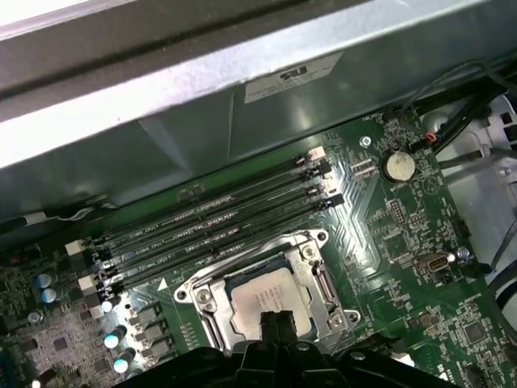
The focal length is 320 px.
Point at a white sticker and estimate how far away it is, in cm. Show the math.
Position in the image: (300, 74)
Edge pixels: (246, 93), (336, 62)
Apparent size = sqrt((336 - 246)^2 + (93 - 62)^2) = 95 px
Real size: about 3.0 cm
Depth = focal length * real size / apparent size = 320 * 3.0 / 95 = 10.1 cm
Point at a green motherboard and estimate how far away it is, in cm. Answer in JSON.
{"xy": [397, 252], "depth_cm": 21.4}
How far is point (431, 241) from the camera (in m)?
0.217
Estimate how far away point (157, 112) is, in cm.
5.4
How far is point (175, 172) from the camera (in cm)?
16.9
